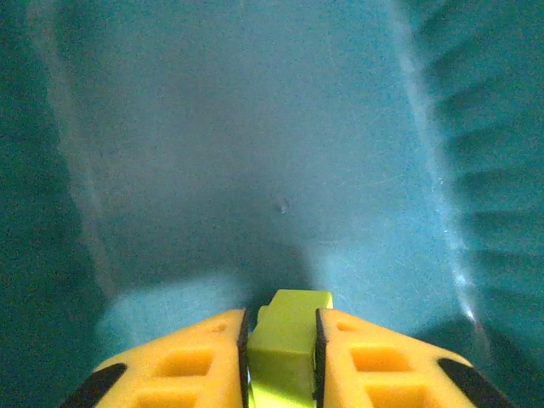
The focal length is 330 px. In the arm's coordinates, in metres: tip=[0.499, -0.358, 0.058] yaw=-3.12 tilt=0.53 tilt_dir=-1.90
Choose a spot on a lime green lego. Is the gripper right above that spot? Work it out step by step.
Lime green lego: at (288, 341)
Going straight down, the gripper lands at: (281, 325)
Offset right in the image ≈ 0.000 m
Offset up in the image ≈ -0.001 m
Image right, in the arm's axes = (cos(yaw), sin(yaw)) = (cos(-3.12), sin(-3.12)) = (-1.000, -0.022)
Image up, in the arm's axes = (-sin(yaw), cos(yaw)) = (0.022, -1.000)
Move = offset right × image right + offset up × image up = 0.000 × (-1.000, -0.022) + (-0.001) × (0.022, -1.000) = (0.000, 0.001) m
New position = tip + move = (0.499, -0.358) + (0.000, 0.001) = (0.499, -0.357) m
Distance to move = √(0.000² + 0.001²) = 0.001 m
Lined up (within 0.02 m)? 0.001 < 0.02, so yes
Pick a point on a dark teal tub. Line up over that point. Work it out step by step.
Dark teal tub: at (255, 153)
Going straight down, the gripper lands at: (281, 325)
Offset right in the image ≈ -0.004 m
Offset up in the image ≈ 0.054 m
Image right, in the arm's axes = (cos(yaw), sin(yaw)) = (cos(-3.12), sin(-3.12)) = (-1.000, -0.022)
Image up, in the arm's axes = (-sin(yaw), cos(yaw)) = (0.022, -1.000)
Move = offset right × image right + offset up × image up = -0.004 × (-1.000, -0.022) + 0.054 × (0.022, -1.000) = (0.005, -0.054) m
New position = tip + move = (0.499, -0.358) + (0.005, -0.054) = (0.504, -0.412) m
Distance to move = √(0.005² + (-0.054)²) = 0.054 m
Lined up to begin with (within 0.02 m)? 0.054 ≥ 0.02, so no
